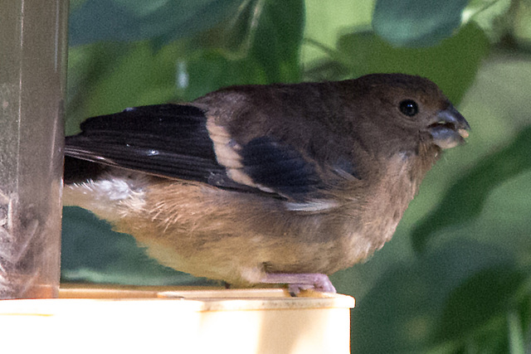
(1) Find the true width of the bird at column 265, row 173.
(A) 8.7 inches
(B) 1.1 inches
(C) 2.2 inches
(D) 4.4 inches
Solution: C
